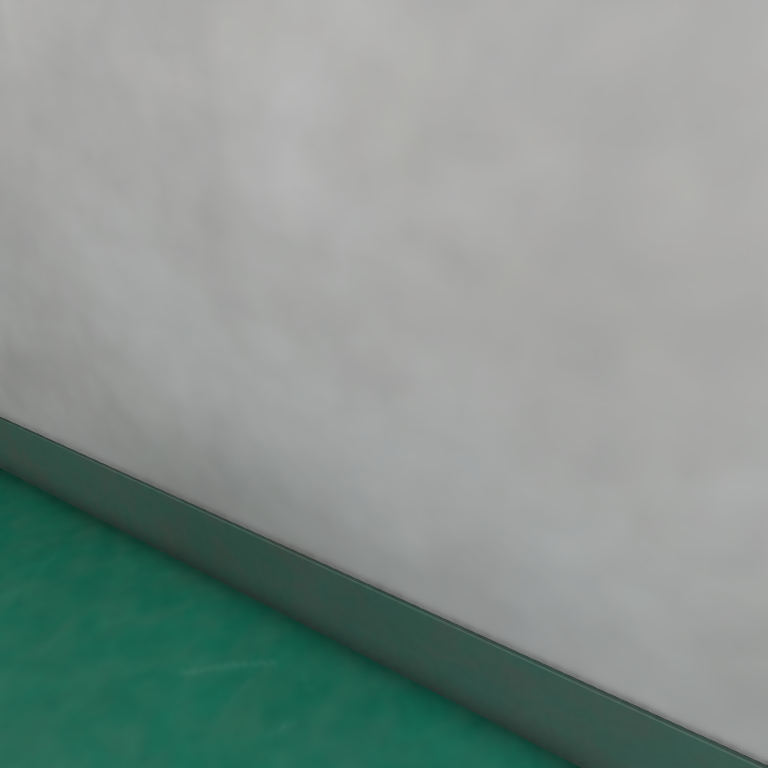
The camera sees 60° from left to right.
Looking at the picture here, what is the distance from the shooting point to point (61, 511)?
1.035 m

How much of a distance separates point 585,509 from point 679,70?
0.324 metres

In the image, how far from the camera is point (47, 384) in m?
0.929

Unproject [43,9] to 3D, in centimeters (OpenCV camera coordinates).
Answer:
(-31.7, -34.8, 61.6)

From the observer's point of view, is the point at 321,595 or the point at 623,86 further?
the point at 321,595

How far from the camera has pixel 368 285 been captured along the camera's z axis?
555mm

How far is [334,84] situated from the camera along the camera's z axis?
491 mm

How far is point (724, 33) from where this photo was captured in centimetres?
35.6

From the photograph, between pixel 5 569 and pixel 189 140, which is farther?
pixel 5 569

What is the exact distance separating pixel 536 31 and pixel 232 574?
0.724 metres

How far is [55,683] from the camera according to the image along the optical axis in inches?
30.28

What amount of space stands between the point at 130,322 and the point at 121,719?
44.0 centimetres

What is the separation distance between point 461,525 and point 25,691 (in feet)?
1.806

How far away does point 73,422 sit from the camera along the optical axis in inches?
36.89

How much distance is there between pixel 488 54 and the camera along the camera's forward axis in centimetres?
42.4

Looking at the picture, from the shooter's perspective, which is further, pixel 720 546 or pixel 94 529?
pixel 94 529

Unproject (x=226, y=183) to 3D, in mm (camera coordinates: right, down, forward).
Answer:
(-140, -179, 590)

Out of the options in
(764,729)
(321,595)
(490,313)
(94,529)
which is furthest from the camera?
(94,529)

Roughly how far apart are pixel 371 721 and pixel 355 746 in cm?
3.2

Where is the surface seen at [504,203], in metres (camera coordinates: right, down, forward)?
(0.084, -0.126, 0.462)

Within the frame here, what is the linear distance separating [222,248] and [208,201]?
0.044m

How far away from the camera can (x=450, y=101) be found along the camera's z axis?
0.451 metres

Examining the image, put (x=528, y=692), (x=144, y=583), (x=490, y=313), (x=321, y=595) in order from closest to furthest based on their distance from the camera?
1. (x=490, y=313)
2. (x=528, y=692)
3. (x=321, y=595)
4. (x=144, y=583)
